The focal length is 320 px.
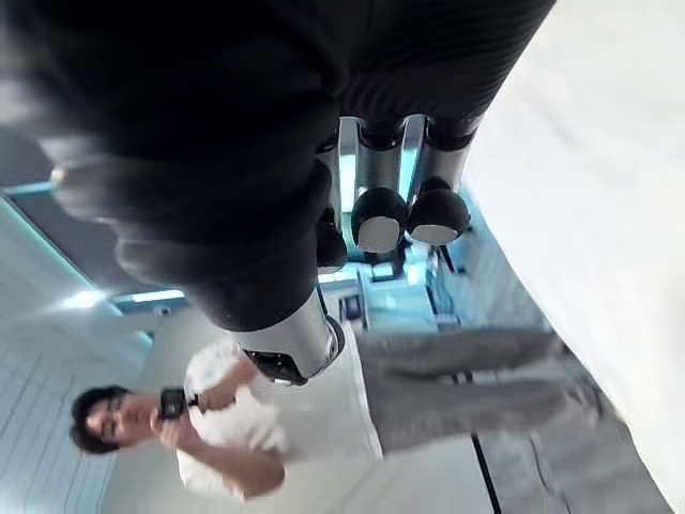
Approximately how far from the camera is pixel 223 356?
3.358 feet

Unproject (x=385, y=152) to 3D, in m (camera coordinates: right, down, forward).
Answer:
(0.018, -0.042, 0.115)

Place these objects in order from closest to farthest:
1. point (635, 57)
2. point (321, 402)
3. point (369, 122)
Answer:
point (369, 122), point (635, 57), point (321, 402)

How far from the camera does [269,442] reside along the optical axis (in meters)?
0.938

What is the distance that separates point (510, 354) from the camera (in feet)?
3.656

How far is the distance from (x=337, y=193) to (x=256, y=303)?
0.064 meters

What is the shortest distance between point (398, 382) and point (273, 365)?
1.027 m

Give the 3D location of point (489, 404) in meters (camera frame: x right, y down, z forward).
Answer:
(0.479, 0.416, 1.002)

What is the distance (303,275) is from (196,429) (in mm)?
1026

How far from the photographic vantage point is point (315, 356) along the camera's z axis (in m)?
0.110

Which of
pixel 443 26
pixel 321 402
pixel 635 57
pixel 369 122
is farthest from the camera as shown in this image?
pixel 321 402

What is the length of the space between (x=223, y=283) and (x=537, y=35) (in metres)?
0.370

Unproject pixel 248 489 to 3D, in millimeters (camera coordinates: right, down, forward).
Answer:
(-237, 610, 895)

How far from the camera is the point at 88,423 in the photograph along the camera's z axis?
100.5cm

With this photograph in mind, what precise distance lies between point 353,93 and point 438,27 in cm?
2.2

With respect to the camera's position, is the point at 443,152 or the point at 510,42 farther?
the point at 443,152

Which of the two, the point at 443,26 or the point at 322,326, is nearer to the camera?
the point at 443,26

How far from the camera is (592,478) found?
1076mm

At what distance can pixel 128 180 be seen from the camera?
0.046m

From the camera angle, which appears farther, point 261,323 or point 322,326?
point 322,326

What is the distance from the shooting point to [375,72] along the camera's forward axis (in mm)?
71

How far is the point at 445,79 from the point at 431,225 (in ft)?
0.195

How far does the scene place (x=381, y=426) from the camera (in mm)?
970
